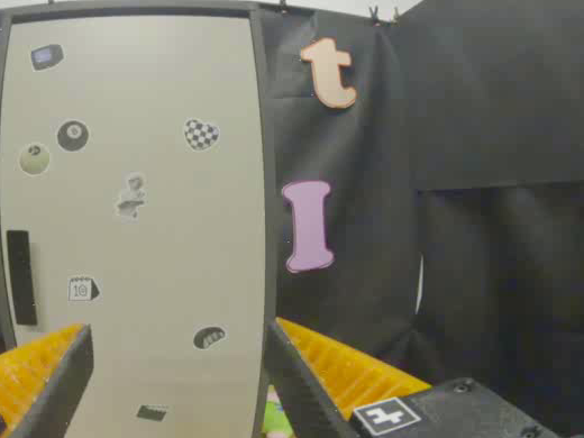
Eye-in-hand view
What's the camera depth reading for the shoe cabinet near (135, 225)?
Roughly 446 millimetres.
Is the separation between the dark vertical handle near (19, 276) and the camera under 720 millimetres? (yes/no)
yes
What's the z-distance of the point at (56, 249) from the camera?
The camera is 409 millimetres from the point at (56, 249).
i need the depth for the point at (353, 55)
The depth is 1205 millimetres.
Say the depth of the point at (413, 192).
It's about 1160 millimetres away.
